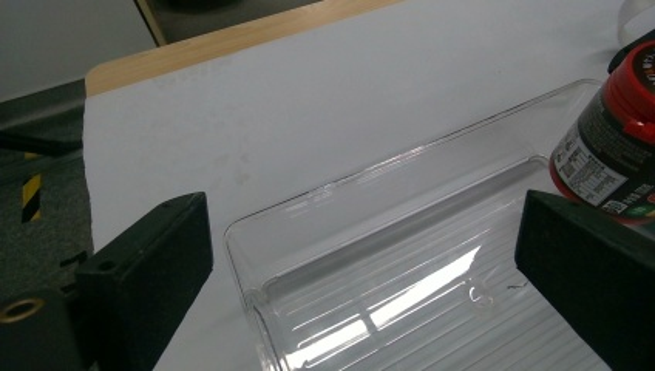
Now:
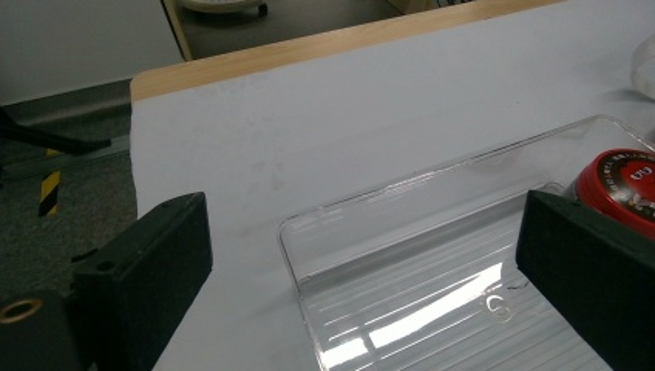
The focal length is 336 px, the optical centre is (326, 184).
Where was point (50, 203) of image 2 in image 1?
[32, 208]
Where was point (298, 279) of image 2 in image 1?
[266, 280]
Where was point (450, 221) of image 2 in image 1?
[428, 206]
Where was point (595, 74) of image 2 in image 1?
[581, 35]
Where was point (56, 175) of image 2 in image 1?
[36, 179]
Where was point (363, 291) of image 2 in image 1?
[336, 288]
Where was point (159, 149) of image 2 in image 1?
[115, 148]
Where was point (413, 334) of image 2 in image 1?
[389, 332]
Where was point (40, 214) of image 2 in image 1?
[24, 220]
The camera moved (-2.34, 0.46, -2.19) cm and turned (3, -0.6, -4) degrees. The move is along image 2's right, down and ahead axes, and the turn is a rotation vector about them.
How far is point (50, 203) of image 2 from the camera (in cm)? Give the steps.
Match in image 1: (32, 208)
Lens distortion: small
Corrected for the turn = (32, 208) rotated by (-3, 0.6, 4) degrees = (36, 205)
Shift in x = 36 − 50 = -14 px
Pixels from centre = 36 − 326 = -290 px
Depth = (focal length × move right − pixels from centre × move ahead) ÷ shift = (336 × (-2.34) − (-290) × (-2.19)) ÷ (-14) = (-786.24 − 635.1) ÷ (-14) = -1421.34 ÷ (-14) = 101.5 cm
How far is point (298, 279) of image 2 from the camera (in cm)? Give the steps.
Match in image 1: (266, 280)
Lens distortion: small
Corrected for the turn = (266, 280) rotated by (-3, 0.6, 4) degrees = (261, 295)
Shift in x = 261 − 298 = -37 px
Pixels from centre = 261 − 326 = -65 px
Depth = (focal length × move right − pixels from centre × move ahead) ÷ shift = (336 × (-2.34) − (-65) × (-2.19)) ÷ (-37) = (-786.24 − 142.35) ÷ (-37) = -928.59 ÷ (-37) = 25.1 cm
